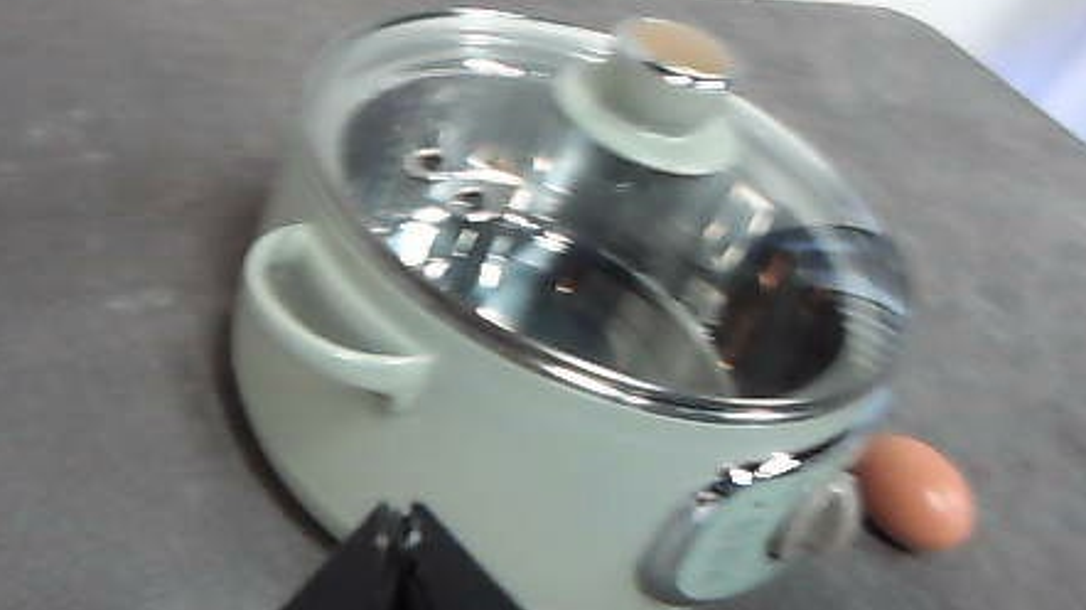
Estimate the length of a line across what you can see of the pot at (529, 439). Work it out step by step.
Actual span ≈ 22.2 cm
Edges: (260, 237), (891, 395)
Span in pixels = √((891 − 260)² + (395 − 237)²) = 650 px
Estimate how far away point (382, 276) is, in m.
0.346
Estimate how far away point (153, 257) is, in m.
0.525
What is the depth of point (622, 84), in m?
0.381
